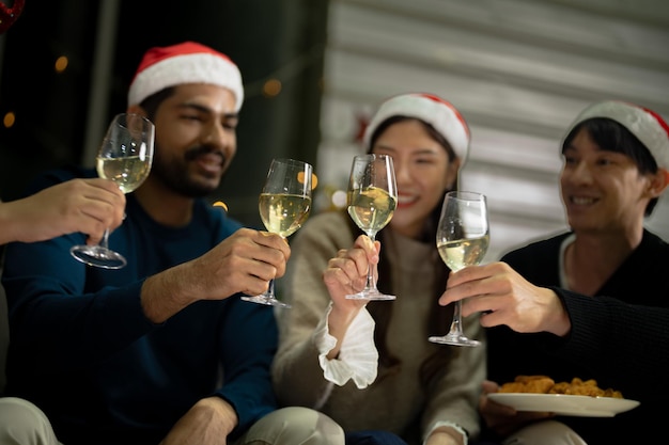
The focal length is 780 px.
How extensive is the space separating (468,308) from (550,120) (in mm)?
3132

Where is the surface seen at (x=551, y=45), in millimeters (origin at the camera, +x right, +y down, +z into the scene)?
(1245, -1015, 4488)

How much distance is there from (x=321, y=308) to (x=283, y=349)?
153 millimetres

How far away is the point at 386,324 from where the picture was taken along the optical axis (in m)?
2.08

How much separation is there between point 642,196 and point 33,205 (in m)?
1.65

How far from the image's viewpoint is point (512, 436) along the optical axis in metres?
1.89

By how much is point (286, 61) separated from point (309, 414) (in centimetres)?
220

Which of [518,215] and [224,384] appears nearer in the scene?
[224,384]

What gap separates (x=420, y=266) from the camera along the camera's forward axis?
2.21 m

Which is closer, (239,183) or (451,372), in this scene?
(451,372)

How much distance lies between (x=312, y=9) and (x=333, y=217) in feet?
5.91

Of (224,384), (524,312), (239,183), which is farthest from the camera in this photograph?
(239,183)

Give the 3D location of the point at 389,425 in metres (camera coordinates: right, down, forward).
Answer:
(0.14, 0.52, 2.03)

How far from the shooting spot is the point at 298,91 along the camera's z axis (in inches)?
143

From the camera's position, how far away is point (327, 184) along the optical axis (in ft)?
12.6

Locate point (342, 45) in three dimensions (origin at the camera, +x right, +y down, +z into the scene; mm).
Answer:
(41, -912, 4031)

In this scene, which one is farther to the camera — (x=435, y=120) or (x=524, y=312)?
(x=435, y=120)

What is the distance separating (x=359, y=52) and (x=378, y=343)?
236cm

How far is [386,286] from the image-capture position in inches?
83.7

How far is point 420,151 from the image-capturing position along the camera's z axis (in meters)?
2.20

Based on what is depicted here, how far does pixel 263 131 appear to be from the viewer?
11.1 ft

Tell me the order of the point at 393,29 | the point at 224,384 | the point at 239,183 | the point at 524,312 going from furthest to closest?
1. the point at 393,29
2. the point at 239,183
3. the point at 224,384
4. the point at 524,312

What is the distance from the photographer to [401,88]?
13.6ft
